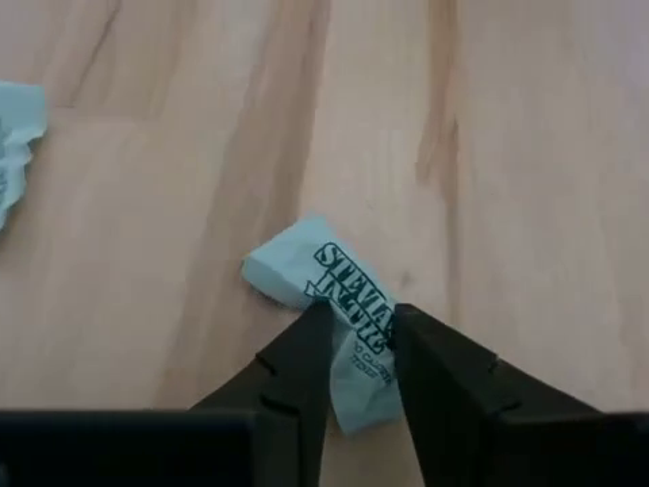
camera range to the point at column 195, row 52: 13.7 cm.
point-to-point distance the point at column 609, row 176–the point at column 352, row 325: 10.1 cm.
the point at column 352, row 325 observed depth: 10.3 cm.
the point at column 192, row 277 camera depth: 10.9 cm.
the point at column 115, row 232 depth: 11.1 cm.
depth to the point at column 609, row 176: 14.1 cm.
